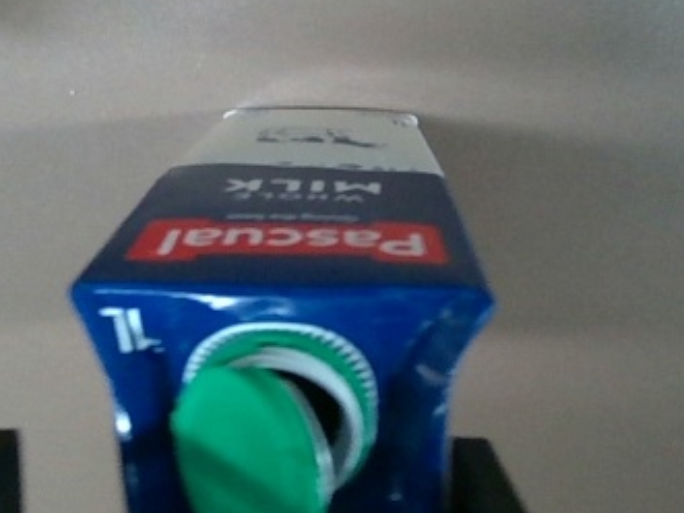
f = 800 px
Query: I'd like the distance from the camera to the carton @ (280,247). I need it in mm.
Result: 119mm
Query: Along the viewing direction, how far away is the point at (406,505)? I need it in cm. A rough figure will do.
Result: 12cm
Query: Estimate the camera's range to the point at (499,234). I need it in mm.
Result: 325mm
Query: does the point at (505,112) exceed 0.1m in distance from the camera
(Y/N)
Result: Y
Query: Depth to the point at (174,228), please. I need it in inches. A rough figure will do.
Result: 5in
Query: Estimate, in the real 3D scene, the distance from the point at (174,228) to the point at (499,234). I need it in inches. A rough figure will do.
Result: 8in
